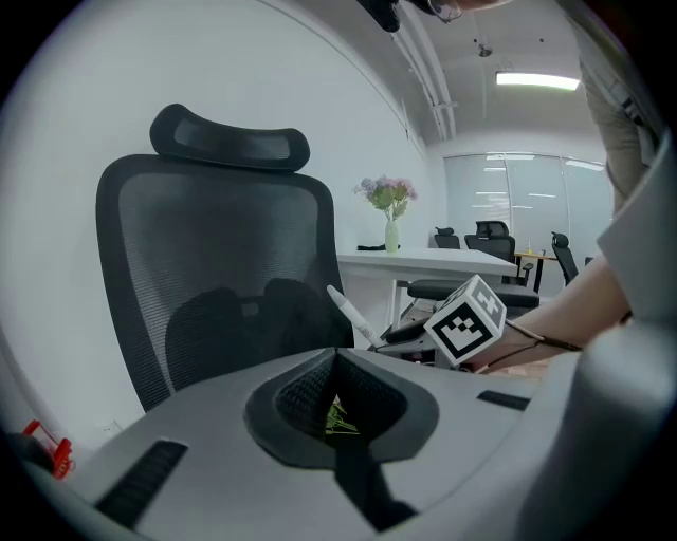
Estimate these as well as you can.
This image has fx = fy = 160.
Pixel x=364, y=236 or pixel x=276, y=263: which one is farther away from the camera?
pixel x=364, y=236
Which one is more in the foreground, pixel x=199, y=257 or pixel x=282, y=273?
pixel x=199, y=257
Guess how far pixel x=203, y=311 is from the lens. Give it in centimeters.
20.1 centimetres
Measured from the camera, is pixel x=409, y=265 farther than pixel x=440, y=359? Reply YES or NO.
YES
